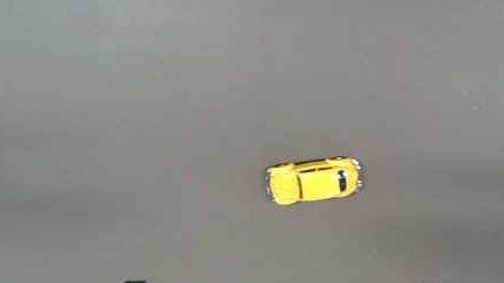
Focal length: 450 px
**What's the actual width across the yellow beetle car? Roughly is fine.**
2in.

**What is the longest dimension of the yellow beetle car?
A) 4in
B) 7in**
A) 4in

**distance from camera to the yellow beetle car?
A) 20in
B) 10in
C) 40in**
A) 20in

